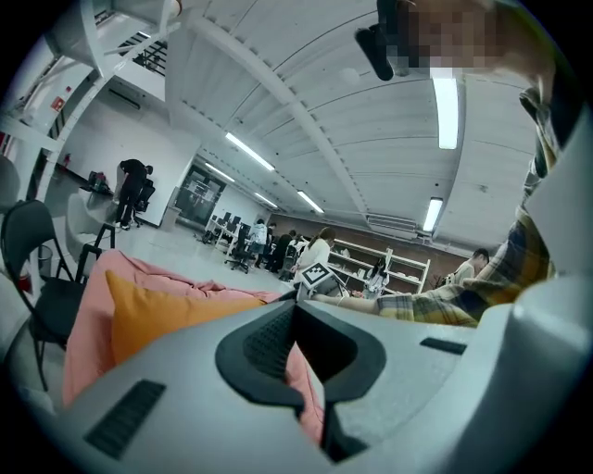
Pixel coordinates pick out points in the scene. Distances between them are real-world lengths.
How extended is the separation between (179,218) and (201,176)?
1.69m

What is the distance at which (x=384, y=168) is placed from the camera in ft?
6.84

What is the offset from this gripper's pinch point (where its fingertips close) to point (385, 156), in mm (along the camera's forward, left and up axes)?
(1718, -1433, 1282)

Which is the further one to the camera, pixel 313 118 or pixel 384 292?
pixel 384 292

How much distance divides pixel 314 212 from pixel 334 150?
2.79m

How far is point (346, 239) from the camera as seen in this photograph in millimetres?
4626

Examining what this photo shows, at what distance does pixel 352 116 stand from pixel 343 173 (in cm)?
119.3

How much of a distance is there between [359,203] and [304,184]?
1.61m

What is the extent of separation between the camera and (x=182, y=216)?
411.6 cm

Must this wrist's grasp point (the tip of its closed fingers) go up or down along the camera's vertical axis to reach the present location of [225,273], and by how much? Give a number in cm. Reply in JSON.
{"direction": "down", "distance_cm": 79.8}

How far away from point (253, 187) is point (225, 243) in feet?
7.27

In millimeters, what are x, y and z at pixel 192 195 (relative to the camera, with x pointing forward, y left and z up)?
(4149, 3572, 1336)

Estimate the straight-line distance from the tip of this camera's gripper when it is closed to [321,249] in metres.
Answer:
1.76

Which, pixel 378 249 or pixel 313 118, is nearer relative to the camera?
pixel 313 118

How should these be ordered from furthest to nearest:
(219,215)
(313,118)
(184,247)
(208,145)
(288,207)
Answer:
(288,207), (219,215), (208,145), (184,247), (313,118)

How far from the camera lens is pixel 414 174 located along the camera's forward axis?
1805 millimetres

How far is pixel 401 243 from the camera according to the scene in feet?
11.75

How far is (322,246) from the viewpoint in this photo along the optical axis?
1835 mm

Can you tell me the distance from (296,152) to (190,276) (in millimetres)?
3070

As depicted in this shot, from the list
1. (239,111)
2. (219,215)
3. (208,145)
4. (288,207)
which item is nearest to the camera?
(239,111)

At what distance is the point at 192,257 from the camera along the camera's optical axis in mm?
2650

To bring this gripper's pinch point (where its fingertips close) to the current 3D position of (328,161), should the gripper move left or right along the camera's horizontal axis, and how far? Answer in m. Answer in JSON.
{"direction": "right", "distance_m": 0.588}

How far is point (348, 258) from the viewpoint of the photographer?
411.8cm

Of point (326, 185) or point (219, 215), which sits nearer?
point (326, 185)

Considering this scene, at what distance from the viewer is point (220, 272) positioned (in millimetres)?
2707

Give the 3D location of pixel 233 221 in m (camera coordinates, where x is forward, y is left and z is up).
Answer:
(4.197, 1.954, 0.391)

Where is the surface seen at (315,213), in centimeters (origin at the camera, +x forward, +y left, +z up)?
(490.6, -72.7, 73.9)
